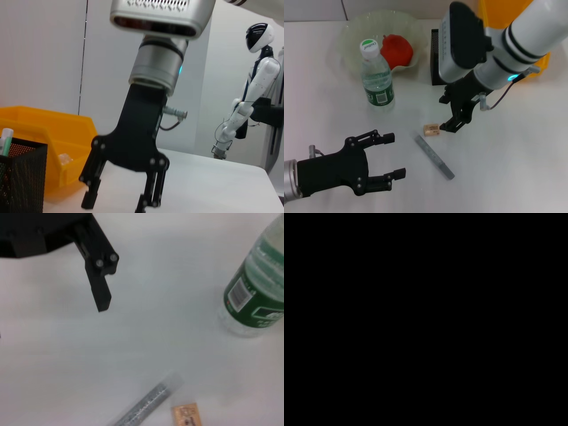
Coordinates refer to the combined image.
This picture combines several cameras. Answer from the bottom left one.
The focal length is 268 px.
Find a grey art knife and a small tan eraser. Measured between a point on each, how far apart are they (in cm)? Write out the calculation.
Grey art knife: pixel (148, 404), depth ≈ 23.9 cm
Small tan eraser: pixel (186, 416), depth ≈ 24.0 cm
Gap across the image ≈ 3.6 cm
Depth gap = 24.0 − 23.9 = 0.1 cm
Total distance = √(gap across the image² + depth gap²) = √(3.6² + 0.1²) = 3.6 cm
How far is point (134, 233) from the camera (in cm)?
33.2
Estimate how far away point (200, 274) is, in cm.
31.2
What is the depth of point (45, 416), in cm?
23.4
